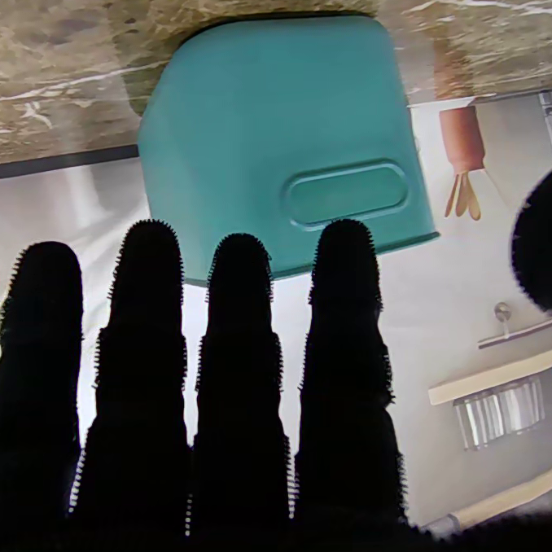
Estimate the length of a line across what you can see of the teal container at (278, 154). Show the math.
Physical span ≈ 14.4 cm
Edge pixels: (247, 21), (305, 270)
Apparent span = √((305 − 247)² + (270 − 21)²) = 256 px
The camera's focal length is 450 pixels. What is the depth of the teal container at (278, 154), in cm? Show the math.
Depth = focal length × physical span / apparent span = 450 × 14.4 / 256 = 25.3 cm
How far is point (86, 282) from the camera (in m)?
0.569
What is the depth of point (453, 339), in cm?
69.9
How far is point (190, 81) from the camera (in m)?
0.256
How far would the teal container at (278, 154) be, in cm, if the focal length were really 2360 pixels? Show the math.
Depth = focal length × physical span / apparent span = 2360 × 14.4 / 256 = 132.8 cm
